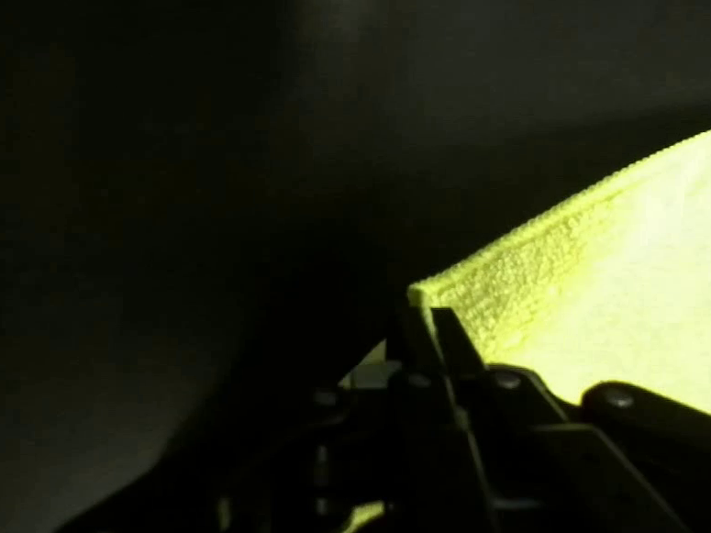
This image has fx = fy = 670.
<question>Depth check: is point x=636, y=446 in front of point x=531, y=123 from the camera's point of view?</question>
<answer>yes</answer>
<question>How far away does point x=36, y=476 sit from the point where this was shot? Round it. Write numbers in words.</question>
<answer>twenty-six centimetres</answer>
<question>Can you tell how far point x=69, y=201 is from the camera? Round it. Write numbers in words.</question>
<answer>twenty-five centimetres</answer>
